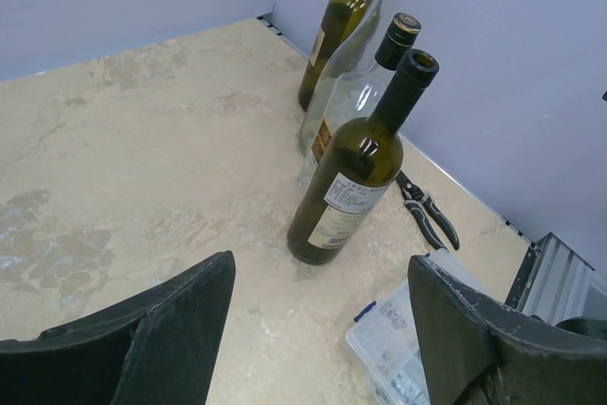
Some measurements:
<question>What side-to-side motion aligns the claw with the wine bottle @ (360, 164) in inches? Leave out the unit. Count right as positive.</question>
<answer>+1</answer>
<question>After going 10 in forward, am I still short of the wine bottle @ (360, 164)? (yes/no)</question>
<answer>No</answer>
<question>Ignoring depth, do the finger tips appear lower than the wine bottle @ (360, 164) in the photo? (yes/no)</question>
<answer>Yes</answer>
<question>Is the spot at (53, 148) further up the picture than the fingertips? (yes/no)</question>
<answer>Yes</answer>
